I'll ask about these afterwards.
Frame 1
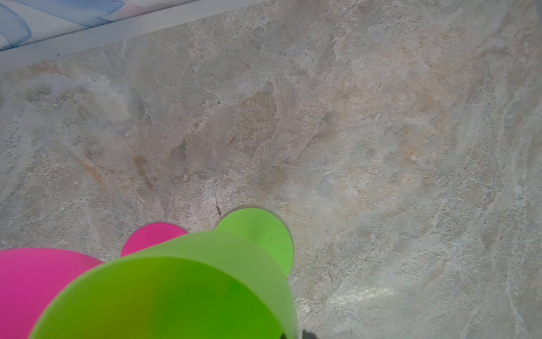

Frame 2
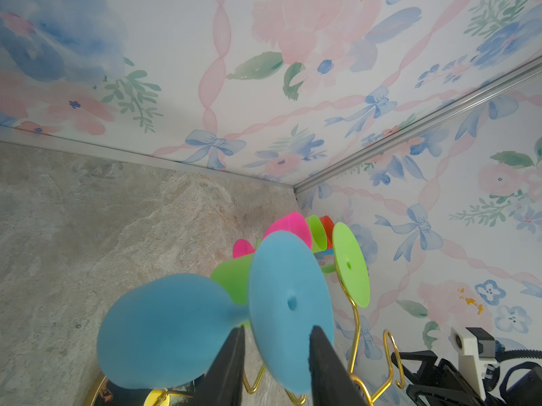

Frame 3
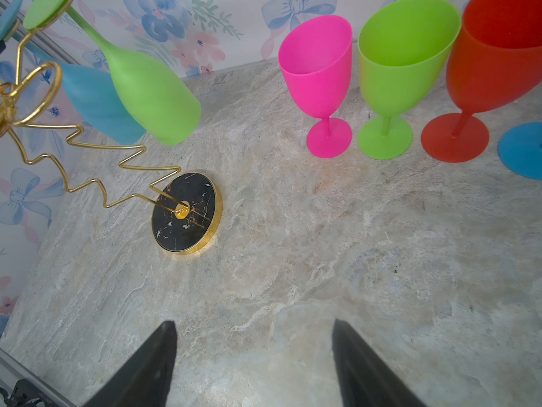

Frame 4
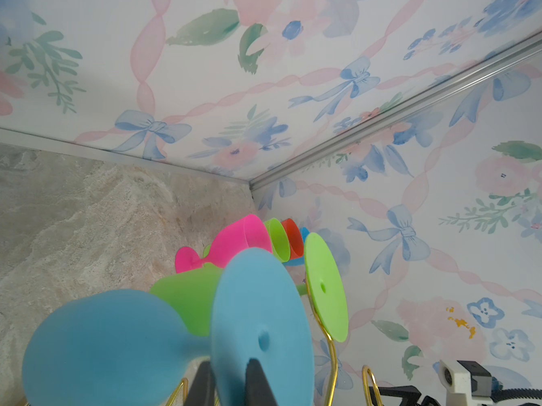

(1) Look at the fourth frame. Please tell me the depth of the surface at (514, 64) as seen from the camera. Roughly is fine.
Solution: roughly 71 cm
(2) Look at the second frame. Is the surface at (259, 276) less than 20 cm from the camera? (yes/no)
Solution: yes
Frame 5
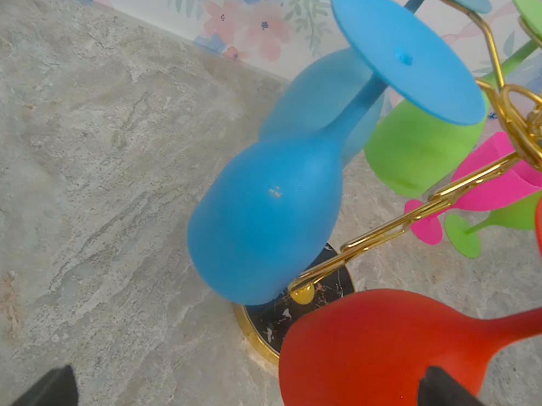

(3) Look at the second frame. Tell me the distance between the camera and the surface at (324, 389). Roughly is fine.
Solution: roughly 7 cm
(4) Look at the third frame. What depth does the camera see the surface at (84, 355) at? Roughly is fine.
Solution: roughly 42 cm
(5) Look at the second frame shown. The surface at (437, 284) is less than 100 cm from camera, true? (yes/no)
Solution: yes
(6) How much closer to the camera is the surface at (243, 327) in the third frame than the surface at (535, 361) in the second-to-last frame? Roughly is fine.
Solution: 32 cm
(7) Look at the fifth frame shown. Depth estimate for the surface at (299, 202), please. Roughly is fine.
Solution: roughly 19 cm
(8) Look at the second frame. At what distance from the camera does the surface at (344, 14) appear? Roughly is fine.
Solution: roughly 32 cm
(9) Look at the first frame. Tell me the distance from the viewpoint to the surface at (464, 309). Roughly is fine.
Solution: roughly 22 cm
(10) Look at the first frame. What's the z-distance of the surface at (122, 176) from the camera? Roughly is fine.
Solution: roughly 26 cm
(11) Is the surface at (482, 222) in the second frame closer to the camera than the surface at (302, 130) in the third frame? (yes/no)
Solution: no
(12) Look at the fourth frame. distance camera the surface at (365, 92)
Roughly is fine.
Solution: roughly 66 cm
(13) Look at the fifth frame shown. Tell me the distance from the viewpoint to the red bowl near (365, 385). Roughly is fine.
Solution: roughly 19 cm
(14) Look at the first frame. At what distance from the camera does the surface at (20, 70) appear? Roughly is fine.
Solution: roughly 28 cm
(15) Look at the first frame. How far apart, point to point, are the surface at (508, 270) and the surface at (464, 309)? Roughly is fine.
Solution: roughly 5 cm
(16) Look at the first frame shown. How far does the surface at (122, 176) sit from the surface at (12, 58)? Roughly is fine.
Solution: roughly 15 cm
